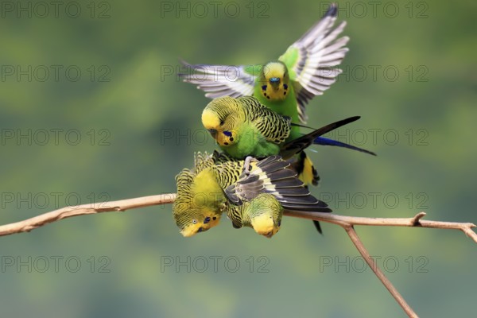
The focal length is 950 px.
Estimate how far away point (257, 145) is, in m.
0.896
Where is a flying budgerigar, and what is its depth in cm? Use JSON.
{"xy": [284, 79], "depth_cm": 92.2}
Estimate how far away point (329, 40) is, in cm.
98.7
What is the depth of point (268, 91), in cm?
93.0
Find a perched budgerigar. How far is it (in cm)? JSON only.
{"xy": [254, 128], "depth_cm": 88.8}
